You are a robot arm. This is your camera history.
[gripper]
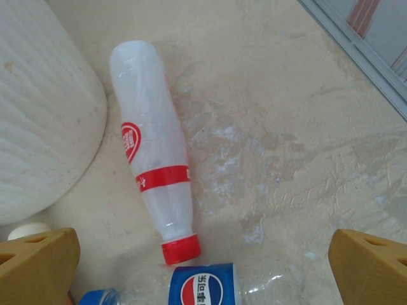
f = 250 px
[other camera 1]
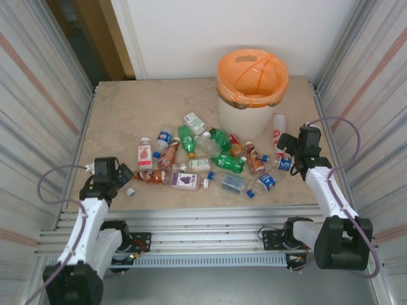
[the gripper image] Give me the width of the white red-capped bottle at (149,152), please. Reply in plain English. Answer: A grasp on the white red-capped bottle at (149,152) requires a jaw opening of about 0.052 meters.
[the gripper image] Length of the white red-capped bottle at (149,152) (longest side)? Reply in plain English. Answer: The longest visible dimension of the white red-capped bottle at (149,152) is 0.202 meters.
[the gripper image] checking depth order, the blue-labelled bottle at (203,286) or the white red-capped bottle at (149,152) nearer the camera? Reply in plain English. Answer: Of the blue-labelled bottle at (203,286) and the white red-capped bottle at (149,152), nearest the camera position is the blue-labelled bottle.
